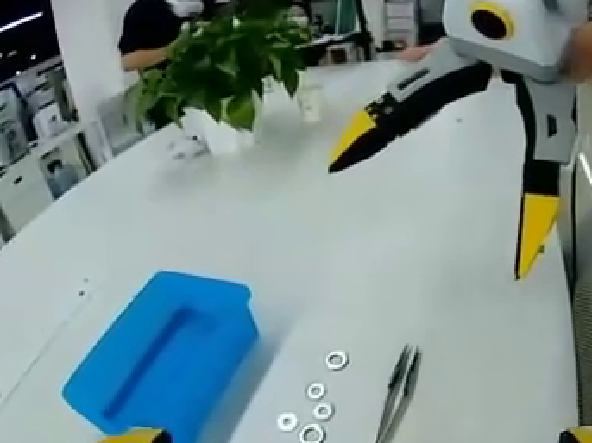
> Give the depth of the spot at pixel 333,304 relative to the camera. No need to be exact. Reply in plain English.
Close to 341 millimeters.
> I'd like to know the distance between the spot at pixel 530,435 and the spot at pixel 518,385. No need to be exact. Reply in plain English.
That's roughly 44 millimeters.
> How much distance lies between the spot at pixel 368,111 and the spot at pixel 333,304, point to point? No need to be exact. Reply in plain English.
Roughly 183 millimeters in a straight line.
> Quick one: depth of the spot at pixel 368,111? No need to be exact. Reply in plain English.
Close to 251 millimeters.
